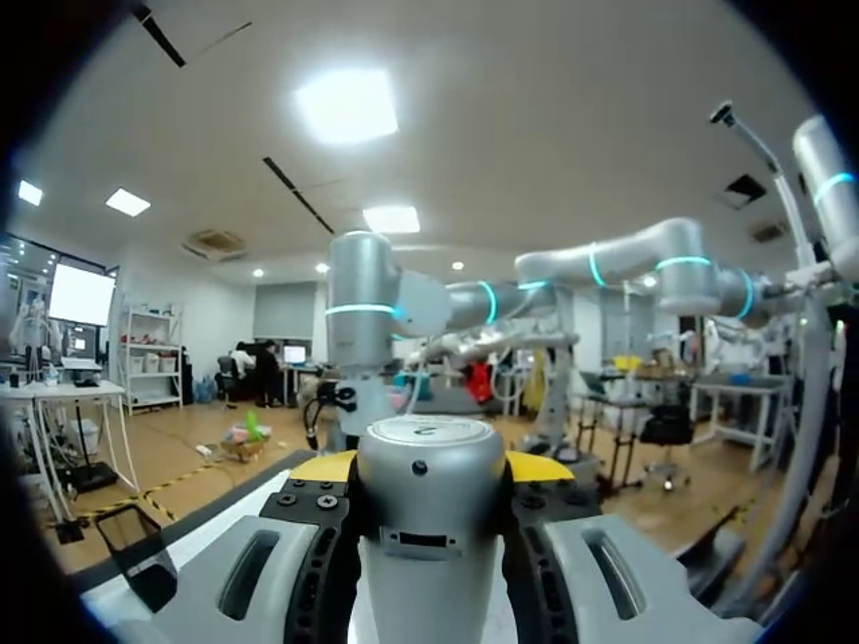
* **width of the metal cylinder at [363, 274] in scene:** 9.5cm
